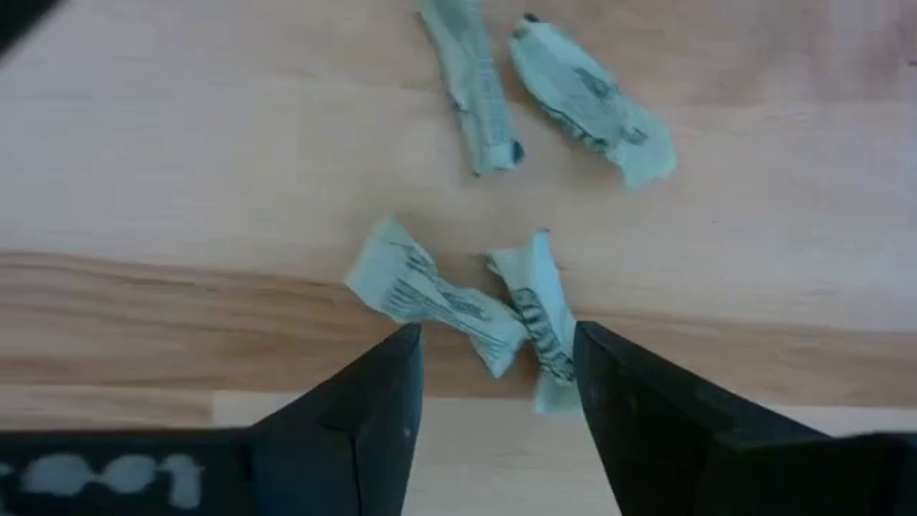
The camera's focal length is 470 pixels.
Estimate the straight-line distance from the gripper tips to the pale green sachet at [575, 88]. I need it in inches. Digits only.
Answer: 2.8
